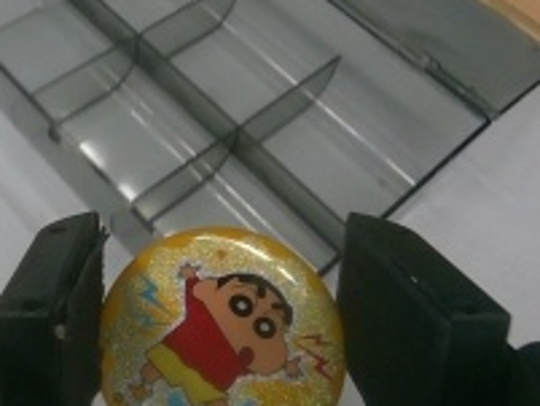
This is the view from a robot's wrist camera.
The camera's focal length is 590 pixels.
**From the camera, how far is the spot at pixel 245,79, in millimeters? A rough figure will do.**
262 millimetres

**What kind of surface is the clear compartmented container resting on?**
It is resting on a plain whitish surface.

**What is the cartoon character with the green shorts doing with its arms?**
The shorts are yellow; its arms are spread out.

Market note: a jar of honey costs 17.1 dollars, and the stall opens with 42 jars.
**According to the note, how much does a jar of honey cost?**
17.1 dollars

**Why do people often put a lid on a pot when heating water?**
A lid traps heat and steam, so the water boils faster.

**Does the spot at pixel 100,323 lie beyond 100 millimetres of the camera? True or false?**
false

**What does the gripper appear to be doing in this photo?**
It seems to be holding a round cartoon badge near a divided tray, perhaps to place it inside.

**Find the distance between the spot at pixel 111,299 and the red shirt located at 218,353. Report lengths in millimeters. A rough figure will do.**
19 millimetres

